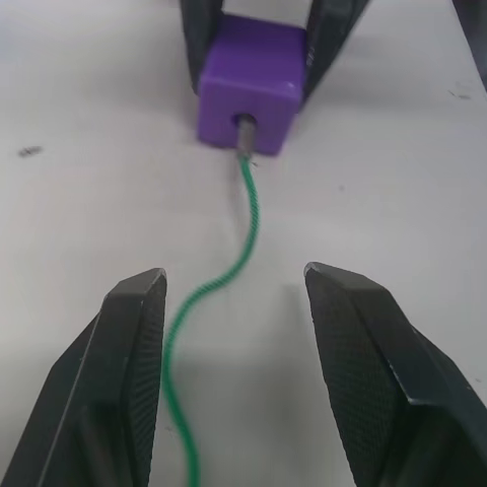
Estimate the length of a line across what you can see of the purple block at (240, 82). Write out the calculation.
Real span ≈ 2.9 cm
Endpoints: (201, 76), (301, 93)
Span in pixels = √((301 - 201)² + (93 - 76)²) = 101 px
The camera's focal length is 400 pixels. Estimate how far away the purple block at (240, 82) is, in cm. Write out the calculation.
Distance = focal length · real span / span in pixels = 400 · 2.9 / 101 = 11.5 cm
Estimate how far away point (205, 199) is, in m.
0.127
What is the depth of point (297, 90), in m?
0.115
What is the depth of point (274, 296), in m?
0.112
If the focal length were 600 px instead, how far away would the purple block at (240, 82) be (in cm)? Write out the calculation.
Distance = focal length · real span / span in pixels = 600 · 2.9 / 101 = 17.2 cm
